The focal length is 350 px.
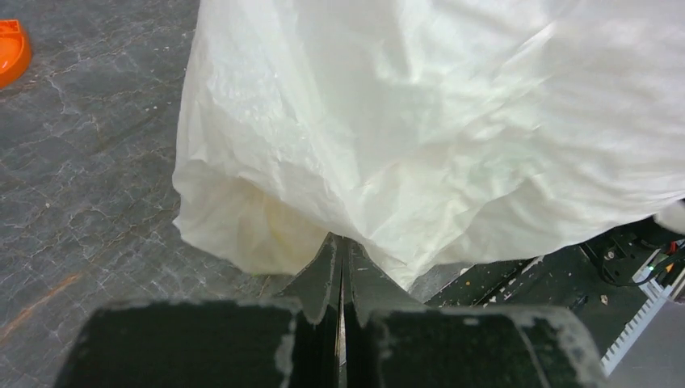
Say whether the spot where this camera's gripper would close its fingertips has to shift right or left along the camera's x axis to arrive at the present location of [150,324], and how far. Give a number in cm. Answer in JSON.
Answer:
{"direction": "left", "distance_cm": 1.6}

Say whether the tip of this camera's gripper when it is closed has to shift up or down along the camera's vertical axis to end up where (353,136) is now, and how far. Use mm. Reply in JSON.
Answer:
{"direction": "up", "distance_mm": 43}

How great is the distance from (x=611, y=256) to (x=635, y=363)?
113 mm

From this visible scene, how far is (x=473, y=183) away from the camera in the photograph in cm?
15.9

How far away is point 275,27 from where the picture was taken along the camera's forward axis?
13.9 cm

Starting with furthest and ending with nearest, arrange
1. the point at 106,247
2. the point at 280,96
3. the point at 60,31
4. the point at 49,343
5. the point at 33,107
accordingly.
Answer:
the point at 60,31 → the point at 33,107 → the point at 106,247 → the point at 49,343 → the point at 280,96

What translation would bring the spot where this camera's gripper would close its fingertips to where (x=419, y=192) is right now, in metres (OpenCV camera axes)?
(0.033, -0.019, 0.004)

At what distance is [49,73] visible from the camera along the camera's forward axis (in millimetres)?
320

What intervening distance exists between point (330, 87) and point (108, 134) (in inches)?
10.56

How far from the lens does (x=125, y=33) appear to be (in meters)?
0.359

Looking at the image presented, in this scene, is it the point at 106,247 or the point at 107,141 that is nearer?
the point at 106,247

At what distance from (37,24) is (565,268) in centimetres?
60.1

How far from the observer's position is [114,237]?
11.03 inches

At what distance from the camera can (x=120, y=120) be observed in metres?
0.320

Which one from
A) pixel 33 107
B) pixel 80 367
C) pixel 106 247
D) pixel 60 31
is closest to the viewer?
pixel 80 367

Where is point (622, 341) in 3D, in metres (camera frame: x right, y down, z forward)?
(0.293, 0.156, 0.371)

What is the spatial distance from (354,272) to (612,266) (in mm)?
432

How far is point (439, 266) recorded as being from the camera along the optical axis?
35.0cm

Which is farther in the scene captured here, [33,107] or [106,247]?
[33,107]

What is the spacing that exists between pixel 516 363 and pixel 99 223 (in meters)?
0.332

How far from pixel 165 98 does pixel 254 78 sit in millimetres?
257

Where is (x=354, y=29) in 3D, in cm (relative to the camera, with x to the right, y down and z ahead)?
(0.2, -6.7, 14.0)

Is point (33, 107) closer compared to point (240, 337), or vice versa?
point (240, 337)

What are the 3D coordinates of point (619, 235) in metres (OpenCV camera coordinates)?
(0.331, 0.049, 0.422)

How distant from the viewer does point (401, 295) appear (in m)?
0.082

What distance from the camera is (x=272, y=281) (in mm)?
300

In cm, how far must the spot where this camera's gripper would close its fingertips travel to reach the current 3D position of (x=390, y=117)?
5.4
